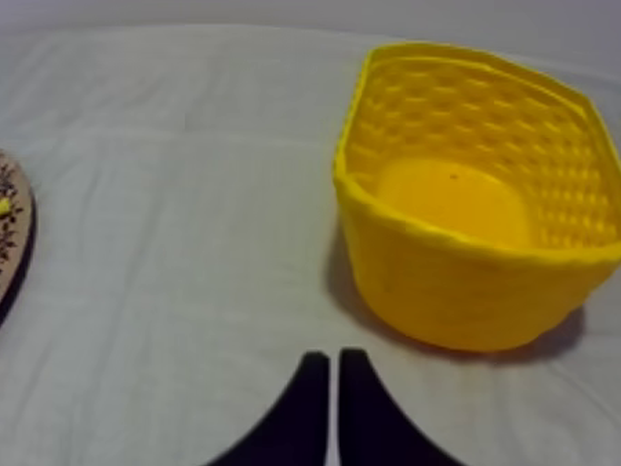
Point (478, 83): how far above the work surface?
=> 7.9 cm
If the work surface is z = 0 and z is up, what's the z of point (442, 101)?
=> 5.7 cm
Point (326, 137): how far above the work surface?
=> 0.0 cm
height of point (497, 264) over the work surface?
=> 9.2 cm
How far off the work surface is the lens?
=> 26.4 cm
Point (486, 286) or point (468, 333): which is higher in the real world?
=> Point (486, 286)
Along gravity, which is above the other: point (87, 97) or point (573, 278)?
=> Point (573, 278)
